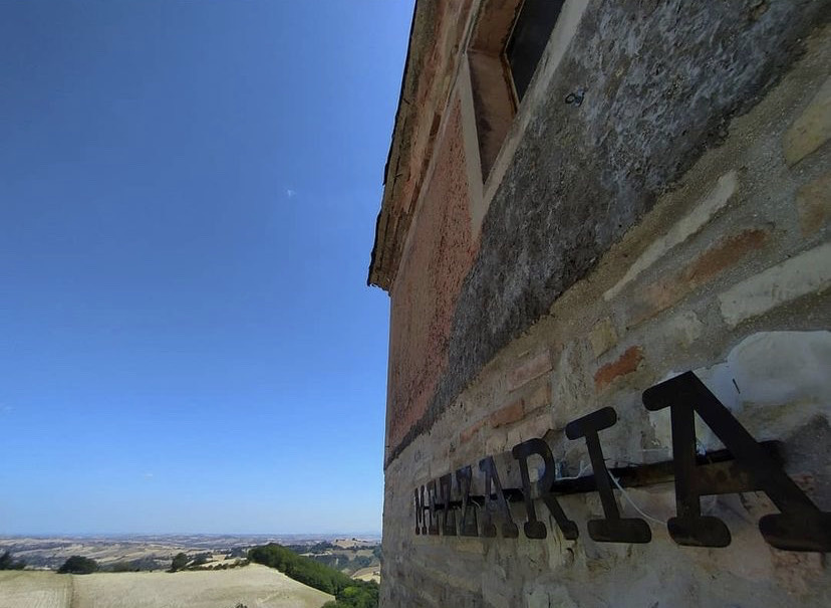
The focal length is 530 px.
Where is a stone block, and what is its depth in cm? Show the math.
Location: (680, 229)
Edges: (605, 298), (738, 178)
Size in pixels = √((738 - 605)² + (298 - 178)²) = 179 px
Real size ≈ 24.9 cm
Distance = focal length × real size / size in pixels = 530 × 24.9 / 179 = 73.7 cm
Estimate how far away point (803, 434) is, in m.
0.56
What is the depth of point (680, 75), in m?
0.77
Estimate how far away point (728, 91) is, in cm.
68.5
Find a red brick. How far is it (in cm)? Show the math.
Location: (695, 273)
Edges: (630, 316), (765, 230)
Size in pixels = √((765 - 630)² + (316 - 230)²) = 160 px
Real size ≈ 21.8 cm
Distance = focal length × real size / size in pixels = 530 × 21.8 / 160 = 72.2 cm
